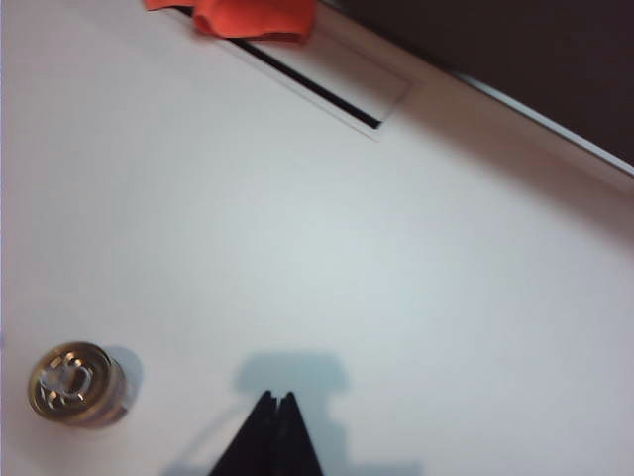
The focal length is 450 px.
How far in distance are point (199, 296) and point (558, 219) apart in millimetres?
399

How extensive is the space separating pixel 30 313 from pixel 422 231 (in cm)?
37.9

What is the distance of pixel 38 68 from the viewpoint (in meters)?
0.51

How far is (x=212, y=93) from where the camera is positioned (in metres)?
0.53

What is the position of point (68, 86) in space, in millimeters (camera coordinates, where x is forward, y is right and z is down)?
(506, -283, -167)

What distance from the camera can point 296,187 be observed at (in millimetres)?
486

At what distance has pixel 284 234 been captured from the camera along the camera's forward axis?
0.46 metres

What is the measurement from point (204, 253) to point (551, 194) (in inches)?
15.61

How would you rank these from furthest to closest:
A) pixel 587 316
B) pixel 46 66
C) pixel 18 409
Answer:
pixel 46 66
pixel 587 316
pixel 18 409

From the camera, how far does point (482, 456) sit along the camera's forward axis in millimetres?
390

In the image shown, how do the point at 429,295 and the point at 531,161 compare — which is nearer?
the point at 429,295

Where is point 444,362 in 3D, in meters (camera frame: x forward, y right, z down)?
(0.422, 0.114, 0.118)

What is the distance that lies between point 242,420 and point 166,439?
6.0 centimetres

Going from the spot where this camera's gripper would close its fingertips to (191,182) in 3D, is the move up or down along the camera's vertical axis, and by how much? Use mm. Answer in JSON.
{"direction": "up", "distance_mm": 93}

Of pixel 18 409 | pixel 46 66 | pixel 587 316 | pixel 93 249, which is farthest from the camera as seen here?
pixel 46 66

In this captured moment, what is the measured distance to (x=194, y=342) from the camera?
15.78 inches

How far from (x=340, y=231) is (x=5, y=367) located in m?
0.32

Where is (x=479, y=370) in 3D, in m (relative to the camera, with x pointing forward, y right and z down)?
(0.423, 0.147, 0.125)

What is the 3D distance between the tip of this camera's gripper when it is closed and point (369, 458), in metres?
0.32

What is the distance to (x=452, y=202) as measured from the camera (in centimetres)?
50.4

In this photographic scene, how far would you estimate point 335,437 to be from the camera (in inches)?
15.02

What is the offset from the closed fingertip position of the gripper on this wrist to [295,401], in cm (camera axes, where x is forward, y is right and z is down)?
(28.5, -1.4, 10.2)

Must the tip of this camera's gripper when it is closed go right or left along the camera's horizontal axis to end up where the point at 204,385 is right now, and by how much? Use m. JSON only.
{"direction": "left", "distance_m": 0.092}

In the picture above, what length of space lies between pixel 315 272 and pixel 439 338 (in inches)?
5.31

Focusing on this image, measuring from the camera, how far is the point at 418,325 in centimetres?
43.5

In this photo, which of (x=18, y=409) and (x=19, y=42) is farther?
(x=19, y=42)

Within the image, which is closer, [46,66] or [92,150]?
[92,150]
